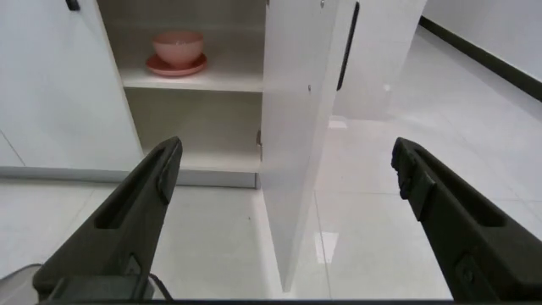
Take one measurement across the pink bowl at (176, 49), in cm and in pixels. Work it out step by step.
Physical size ~ 11.9 cm
Opposite edges: (155, 49), (201, 49)
Size in the image = 201 - 155 = 46 px
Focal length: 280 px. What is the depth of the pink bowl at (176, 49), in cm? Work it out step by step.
Distance = focal length * physical size / size in the image = 280 * 11.9 / 46 = 72.4 cm
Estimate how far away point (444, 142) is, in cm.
124.6
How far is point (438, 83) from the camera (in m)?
1.665
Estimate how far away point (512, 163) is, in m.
1.174
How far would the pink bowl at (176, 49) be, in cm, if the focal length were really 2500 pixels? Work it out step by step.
Distance = focal length * physical size / size in the image = 2500 * 11.9 / 46 = 646.7 cm
